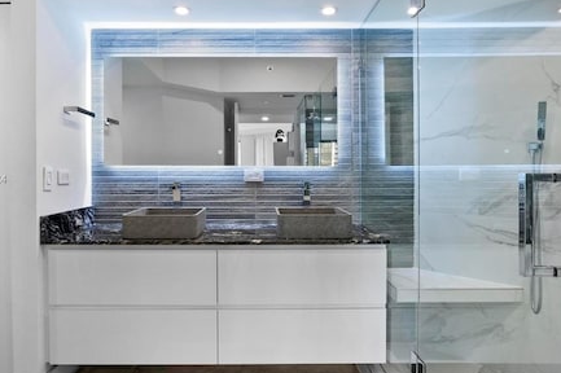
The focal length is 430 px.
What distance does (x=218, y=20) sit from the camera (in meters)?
2.73

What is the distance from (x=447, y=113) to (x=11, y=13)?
2168 mm

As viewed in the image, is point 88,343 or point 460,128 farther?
point 88,343

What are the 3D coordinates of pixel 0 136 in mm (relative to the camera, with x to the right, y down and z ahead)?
(-1457, -260, 2134)

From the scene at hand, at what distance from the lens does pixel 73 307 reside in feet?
7.14

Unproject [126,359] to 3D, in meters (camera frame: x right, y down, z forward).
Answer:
(-0.80, 0.90, 2.19)

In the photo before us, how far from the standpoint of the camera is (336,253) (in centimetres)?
225

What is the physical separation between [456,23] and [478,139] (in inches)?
18.5

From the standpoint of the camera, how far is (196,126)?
9.70 ft

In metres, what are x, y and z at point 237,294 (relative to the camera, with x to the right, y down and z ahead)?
(-0.23, 0.56, 2.22)

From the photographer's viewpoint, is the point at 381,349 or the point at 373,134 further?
the point at 373,134

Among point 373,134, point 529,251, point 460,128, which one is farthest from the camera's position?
point 373,134

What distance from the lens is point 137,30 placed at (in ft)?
9.45

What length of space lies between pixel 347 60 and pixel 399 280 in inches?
61.6

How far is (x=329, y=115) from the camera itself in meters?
2.99

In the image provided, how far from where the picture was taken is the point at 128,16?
2.61m

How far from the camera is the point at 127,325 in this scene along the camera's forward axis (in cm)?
218

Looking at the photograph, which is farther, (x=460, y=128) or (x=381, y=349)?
(x=381, y=349)

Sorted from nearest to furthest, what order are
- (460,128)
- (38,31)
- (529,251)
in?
(529,251) < (460,128) < (38,31)

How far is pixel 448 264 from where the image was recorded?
70.0 inches

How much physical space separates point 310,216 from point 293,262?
253mm

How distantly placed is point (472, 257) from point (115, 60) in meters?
2.51

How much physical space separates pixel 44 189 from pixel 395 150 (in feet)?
6.16
